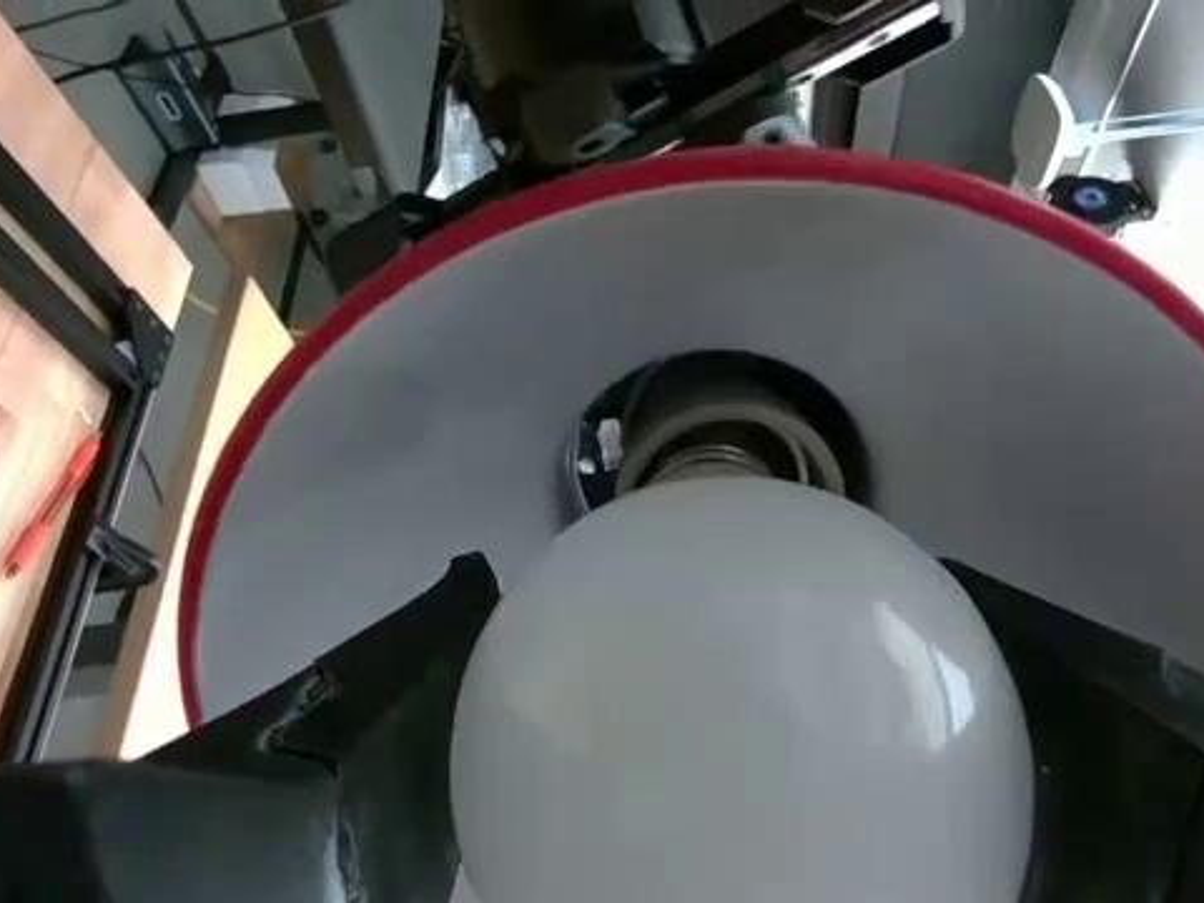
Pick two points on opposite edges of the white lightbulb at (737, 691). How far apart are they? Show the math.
Real size ≈ 5.4 cm
Opposite edges: (462, 691), (1017, 691)
Size in the image = 1017 - 462 = 555 px
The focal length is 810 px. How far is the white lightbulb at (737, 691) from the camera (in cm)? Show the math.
Distance = focal length * real size / size in the image = 810 * 5.4 / 555 = 7.9 cm
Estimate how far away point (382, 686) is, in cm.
7.0
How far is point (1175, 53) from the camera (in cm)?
299.6
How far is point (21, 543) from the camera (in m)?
0.541
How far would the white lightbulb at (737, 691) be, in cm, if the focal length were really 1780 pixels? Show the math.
Distance = focal length * real size / size in the image = 1780 * 5.4 / 555 = 17.3 cm
